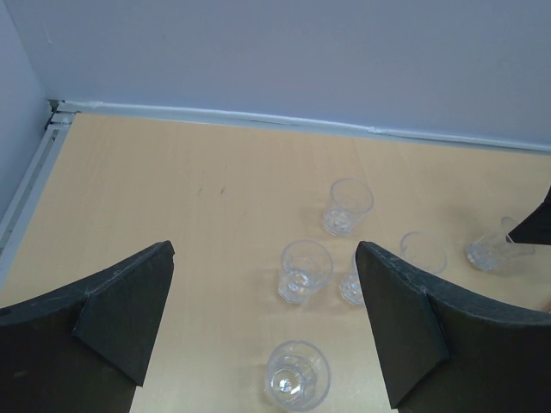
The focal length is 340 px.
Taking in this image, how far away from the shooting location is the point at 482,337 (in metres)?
0.060

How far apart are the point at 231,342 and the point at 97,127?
0.421 metres

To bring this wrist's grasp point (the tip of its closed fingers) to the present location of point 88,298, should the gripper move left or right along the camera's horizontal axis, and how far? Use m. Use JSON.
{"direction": "left", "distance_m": 0.043}

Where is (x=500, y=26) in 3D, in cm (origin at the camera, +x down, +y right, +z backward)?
(-30.5, 36.7, -54.9)

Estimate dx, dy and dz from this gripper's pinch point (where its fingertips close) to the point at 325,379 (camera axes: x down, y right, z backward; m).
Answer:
(0.174, 0.060, -0.229)

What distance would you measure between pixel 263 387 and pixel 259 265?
15.1 centimetres

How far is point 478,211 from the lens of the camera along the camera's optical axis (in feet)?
1.982

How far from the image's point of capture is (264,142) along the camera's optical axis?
2.004ft

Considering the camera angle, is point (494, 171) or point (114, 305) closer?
point (114, 305)

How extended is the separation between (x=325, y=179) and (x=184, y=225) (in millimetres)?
251

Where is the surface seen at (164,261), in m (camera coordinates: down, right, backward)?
(0.021, -0.047, -0.139)

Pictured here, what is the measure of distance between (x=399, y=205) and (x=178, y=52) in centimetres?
44.8

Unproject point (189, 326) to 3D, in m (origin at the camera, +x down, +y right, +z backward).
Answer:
(0.136, -0.104, -0.396)

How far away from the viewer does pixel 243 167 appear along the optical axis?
564mm

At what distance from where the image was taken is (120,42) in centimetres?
52.7

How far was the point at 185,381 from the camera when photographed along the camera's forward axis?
1.184ft

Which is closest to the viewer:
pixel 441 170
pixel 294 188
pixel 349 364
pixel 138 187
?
pixel 349 364

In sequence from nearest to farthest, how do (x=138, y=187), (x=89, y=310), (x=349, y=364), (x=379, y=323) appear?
(x=89, y=310), (x=379, y=323), (x=349, y=364), (x=138, y=187)

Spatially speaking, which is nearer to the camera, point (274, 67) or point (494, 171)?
point (274, 67)

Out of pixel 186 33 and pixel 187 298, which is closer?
pixel 187 298

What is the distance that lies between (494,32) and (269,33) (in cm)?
37.6

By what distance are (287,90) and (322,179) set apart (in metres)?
0.182

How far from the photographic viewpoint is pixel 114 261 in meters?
0.427

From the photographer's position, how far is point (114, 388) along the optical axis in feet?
0.318

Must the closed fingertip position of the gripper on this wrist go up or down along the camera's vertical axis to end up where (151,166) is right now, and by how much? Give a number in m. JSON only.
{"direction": "up", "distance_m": 0.087}

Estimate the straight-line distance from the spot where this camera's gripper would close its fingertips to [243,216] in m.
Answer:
0.357

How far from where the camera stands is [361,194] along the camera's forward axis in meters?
0.523
